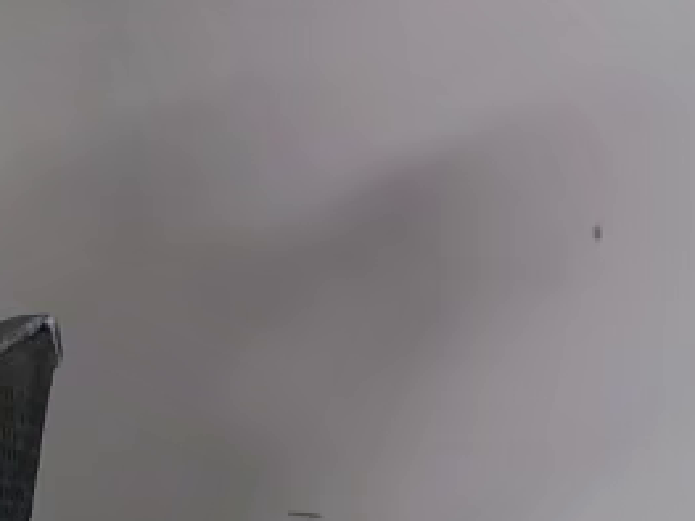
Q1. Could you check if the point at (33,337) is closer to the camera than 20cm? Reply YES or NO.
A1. YES.

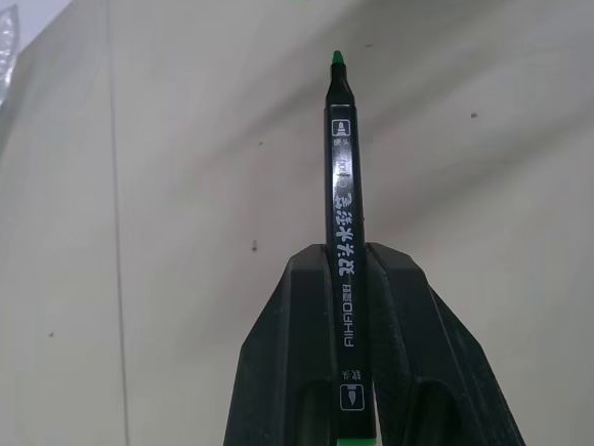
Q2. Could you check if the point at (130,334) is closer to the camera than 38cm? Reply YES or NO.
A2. YES.

